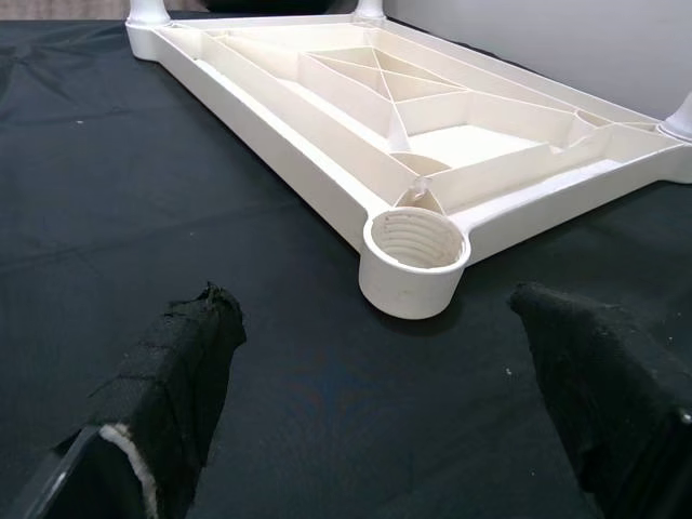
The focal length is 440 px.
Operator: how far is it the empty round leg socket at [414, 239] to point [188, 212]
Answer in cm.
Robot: 13.8 cm
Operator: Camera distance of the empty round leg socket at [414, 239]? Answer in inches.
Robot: 8.8 in
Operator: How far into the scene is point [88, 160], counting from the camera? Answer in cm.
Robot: 30.6 cm
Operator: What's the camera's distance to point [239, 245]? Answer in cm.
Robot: 24.3 cm
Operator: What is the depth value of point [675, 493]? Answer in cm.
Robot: 6.1 cm
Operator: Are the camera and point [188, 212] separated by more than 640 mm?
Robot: no
